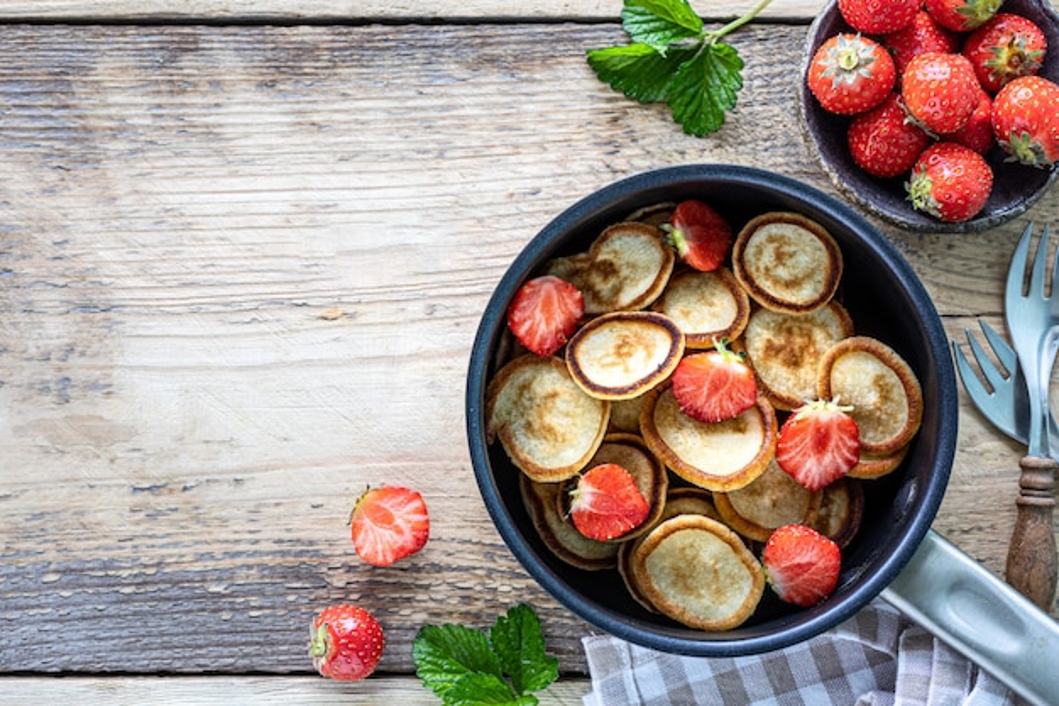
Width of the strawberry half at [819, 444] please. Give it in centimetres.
Approx. 3.2 centimetres
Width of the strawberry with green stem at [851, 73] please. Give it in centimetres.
Approx. 3.4 centimetres
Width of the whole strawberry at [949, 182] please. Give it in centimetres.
Approx. 3.3 centimetres
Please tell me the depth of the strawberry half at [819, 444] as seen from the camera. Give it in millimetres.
Approx. 759 millimetres
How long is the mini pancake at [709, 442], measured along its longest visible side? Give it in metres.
Approx. 0.055 metres
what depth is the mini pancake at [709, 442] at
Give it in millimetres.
Approx. 779 millimetres
